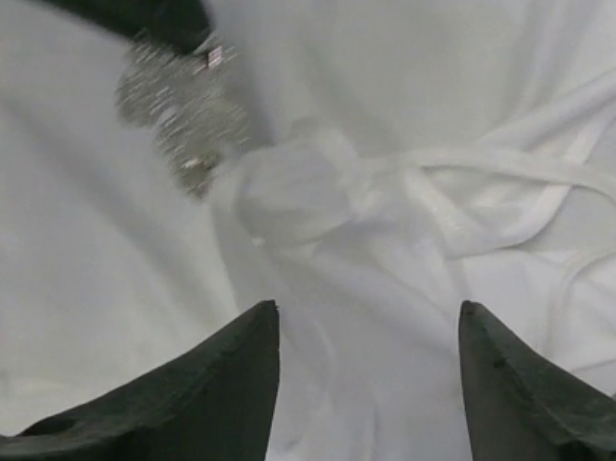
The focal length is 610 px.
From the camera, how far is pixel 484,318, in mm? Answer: Somewhere near 126 millimeters.
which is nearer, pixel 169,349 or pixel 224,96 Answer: Pixel 224,96.
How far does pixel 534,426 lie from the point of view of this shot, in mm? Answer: Roughly 72 millimeters from the viewpoint.
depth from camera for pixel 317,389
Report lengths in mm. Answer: I'd estimate 229 millimeters.
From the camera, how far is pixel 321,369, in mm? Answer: I'd estimate 229 millimeters.
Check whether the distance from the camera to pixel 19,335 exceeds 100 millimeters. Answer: Yes
